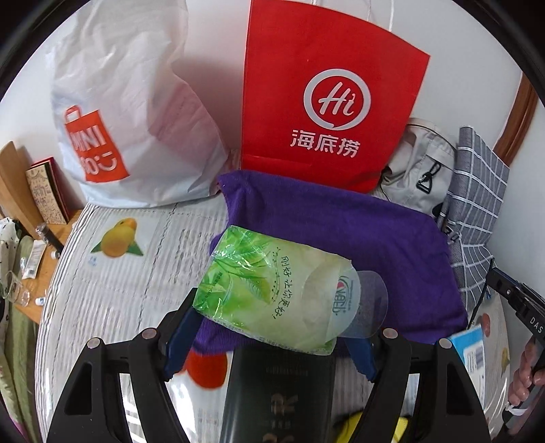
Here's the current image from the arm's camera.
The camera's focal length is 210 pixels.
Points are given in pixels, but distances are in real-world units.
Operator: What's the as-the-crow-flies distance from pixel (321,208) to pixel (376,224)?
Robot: approx. 9.5 centimetres
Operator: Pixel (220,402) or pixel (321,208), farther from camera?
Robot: pixel (321,208)
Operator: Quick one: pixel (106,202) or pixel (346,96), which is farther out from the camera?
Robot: pixel (106,202)
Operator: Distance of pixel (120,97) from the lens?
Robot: approx. 11.5 centimetres
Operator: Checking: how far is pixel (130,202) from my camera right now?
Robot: approx. 24.5 centimetres
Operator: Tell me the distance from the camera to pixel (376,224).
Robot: approx. 29.5 centimetres
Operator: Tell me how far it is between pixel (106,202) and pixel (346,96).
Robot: approx. 36.3 centimetres
